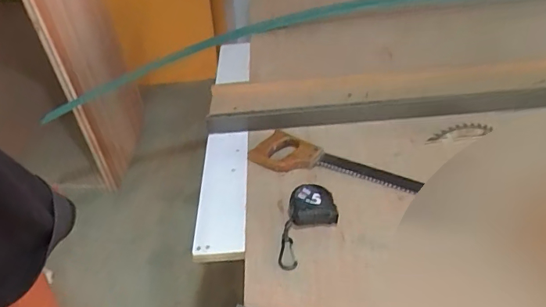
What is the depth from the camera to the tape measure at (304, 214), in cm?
69.6
